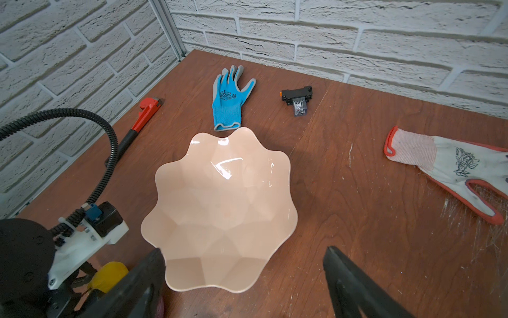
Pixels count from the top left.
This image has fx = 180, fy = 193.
- Tell me how wide the peach-pink fruit bowl at 225,193 is. No need to be exact. Use a full sentence.
- The span of the peach-pink fruit bowl at 225,193 from edge to edge is 243 mm.
- Please tell me whether the blue glove at 228,99 or the peach-pink fruit bowl at 225,193 is farther from the camera. Use a full sentence.
- Of the blue glove at 228,99 and the peach-pink fruit bowl at 225,193, the more remote from the camera is the blue glove.
- what is distance between the peach-pink fruit bowl at 225,193 and the blue glove at 228,99
No need to be exact. Use a full sentence.
- The Euclidean distance from the peach-pink fruit bowl at 225,193 to the blue glove at 228,99 measures 248 mm.
- Find the depth of the white-and-orange glove at 445,165. No need to be exact. Use a full sentence.
- The white-and-orange glove at 445,165 is at a depth of 295 mm.
